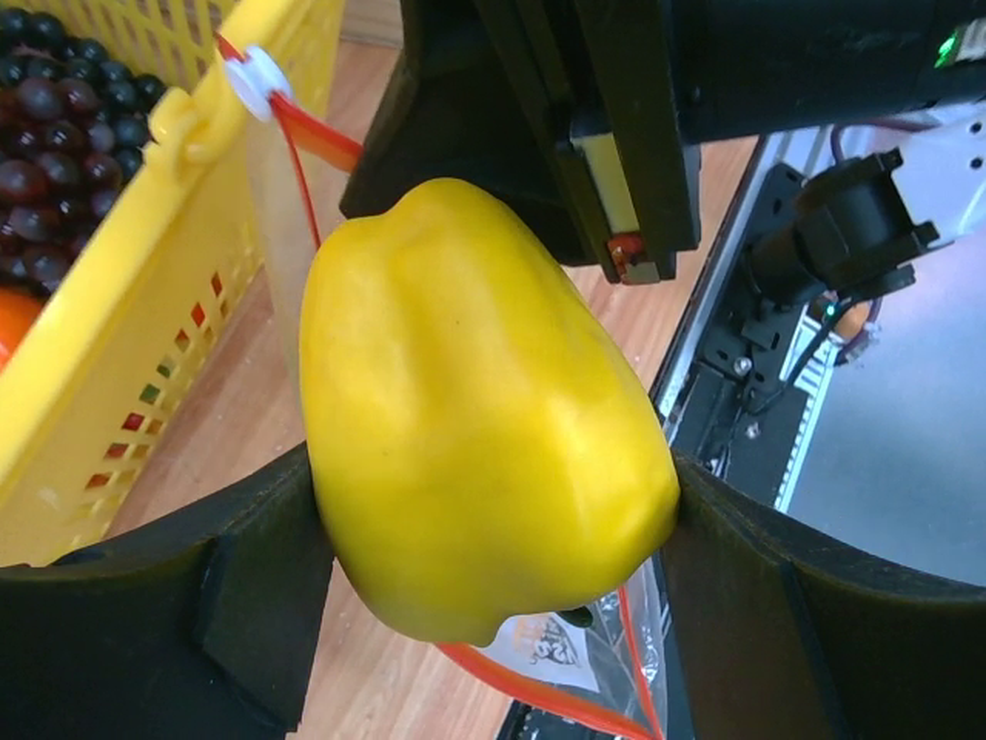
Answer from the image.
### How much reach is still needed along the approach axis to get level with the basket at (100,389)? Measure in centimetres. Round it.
5cm

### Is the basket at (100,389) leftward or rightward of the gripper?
left

